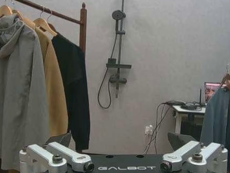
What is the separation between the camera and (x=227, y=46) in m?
2.25

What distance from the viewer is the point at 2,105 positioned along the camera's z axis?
908 millimetres

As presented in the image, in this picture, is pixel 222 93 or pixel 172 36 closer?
pixel 222 93

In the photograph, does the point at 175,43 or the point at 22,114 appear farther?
the point at 175,43

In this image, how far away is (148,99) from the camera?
2340mm

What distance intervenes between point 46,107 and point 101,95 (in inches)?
61.30

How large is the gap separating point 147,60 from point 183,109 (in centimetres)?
69.3

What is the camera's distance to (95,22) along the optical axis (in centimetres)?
229.6

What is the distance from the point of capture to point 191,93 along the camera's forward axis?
231.3cm

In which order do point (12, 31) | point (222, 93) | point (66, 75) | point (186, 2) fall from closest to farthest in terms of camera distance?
point (12, 31) → point (66, 75) → point (222, 93) → point (186, 2)

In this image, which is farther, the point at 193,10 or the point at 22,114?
the point at 193,10

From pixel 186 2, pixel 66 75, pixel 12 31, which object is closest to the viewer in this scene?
pixel 12 31

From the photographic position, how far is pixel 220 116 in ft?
5.15

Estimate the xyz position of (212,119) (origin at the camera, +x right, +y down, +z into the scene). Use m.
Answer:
(0.697, 0.237, 1.512)

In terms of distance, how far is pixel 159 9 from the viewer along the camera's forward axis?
2251 mm

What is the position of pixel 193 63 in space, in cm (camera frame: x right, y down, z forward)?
(84.3, -25.2, 228.2)

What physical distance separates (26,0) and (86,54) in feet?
4.20

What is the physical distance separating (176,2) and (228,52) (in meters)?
0.77

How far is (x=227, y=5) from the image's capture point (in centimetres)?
221.3

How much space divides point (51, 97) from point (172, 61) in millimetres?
1685

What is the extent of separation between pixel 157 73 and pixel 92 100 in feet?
2.56

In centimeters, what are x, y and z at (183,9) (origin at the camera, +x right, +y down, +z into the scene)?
(73.1, -81.1, 223.9)

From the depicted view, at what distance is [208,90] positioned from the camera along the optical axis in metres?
2.11
